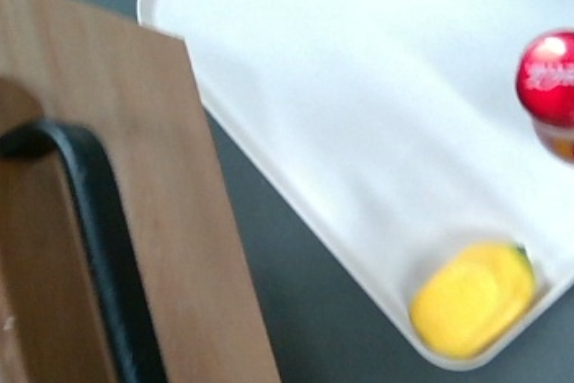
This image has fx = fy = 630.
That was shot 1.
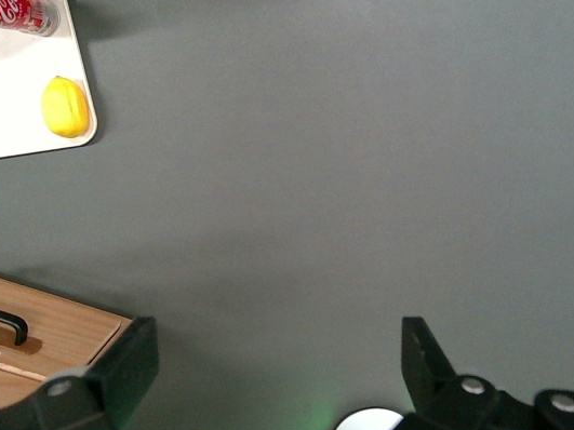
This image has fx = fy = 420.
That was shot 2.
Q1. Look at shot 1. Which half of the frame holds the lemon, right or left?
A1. Right

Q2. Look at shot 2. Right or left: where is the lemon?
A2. Left

